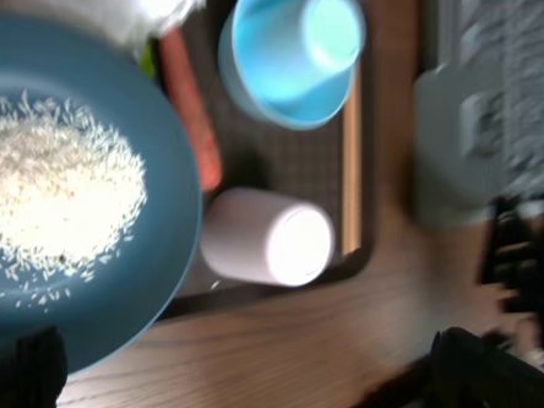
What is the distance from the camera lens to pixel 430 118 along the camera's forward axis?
0.45m

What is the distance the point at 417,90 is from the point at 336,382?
33.3 cm

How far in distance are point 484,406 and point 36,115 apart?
0.27 meters

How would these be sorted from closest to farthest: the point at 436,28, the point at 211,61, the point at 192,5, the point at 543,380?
1. the point at 543,380
2. the point at 192,5
3. the point at 211,61
4. the point at 436,28

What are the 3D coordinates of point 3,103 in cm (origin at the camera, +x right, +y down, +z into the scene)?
(-16.2, -6.1, 23.0)

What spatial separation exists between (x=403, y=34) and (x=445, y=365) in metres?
0.44

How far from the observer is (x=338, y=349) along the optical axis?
409 mm

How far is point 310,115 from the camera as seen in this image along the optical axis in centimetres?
32.5

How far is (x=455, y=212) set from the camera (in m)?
0.44

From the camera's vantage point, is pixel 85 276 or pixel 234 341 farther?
pixel 234 341

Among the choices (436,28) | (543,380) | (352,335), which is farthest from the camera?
(436,28)

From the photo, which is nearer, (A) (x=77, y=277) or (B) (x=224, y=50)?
(A) (x=77, y=277)

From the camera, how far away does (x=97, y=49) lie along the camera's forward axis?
22.6 centimetres

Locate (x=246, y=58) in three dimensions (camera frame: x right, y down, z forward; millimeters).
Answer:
(-19, -110, 302)

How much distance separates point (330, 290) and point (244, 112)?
194mm

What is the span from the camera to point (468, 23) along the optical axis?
1.384ft

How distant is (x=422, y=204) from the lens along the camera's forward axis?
18.44 inches

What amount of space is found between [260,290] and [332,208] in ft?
0.36

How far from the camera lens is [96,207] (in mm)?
262

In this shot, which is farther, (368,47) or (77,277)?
(368,47)

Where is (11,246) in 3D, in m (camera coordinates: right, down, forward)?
(-0.161, 0.027, 0.235)

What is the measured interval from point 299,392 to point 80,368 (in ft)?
0.76

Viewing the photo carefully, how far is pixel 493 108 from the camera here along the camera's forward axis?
405 mm
